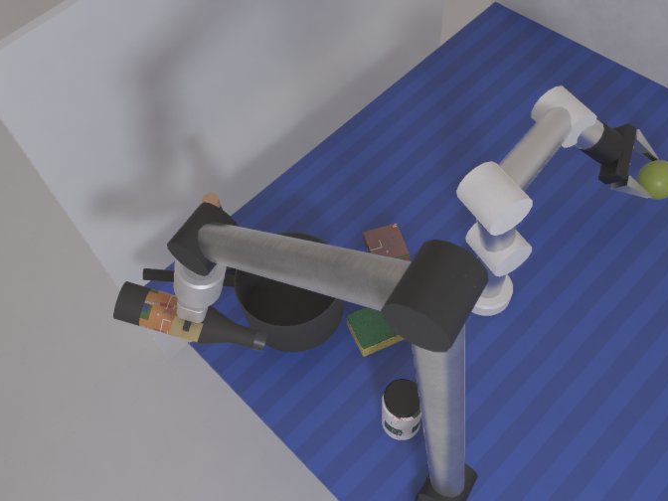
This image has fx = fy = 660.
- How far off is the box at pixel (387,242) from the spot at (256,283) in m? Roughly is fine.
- About 0.3 metres.
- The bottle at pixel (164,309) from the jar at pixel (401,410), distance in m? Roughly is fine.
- About 0.4 metres.
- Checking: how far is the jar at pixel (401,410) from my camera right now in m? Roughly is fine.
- About 1.0 metres.
